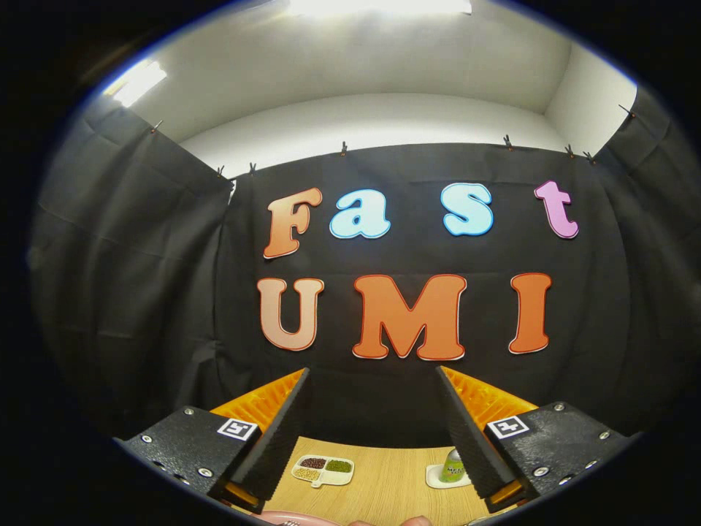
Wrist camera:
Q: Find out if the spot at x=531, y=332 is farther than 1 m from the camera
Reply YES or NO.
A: NO
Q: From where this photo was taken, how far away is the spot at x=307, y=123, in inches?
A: About 57.3 in.
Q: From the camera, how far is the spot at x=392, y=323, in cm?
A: Around 70.6 cm.
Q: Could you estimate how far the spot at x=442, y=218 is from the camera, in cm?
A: Close to 73.8 cm.
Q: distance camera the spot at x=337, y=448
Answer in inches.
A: That's 21.8 in.
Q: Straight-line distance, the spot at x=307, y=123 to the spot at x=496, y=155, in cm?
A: They're about 133.8 cm apart.
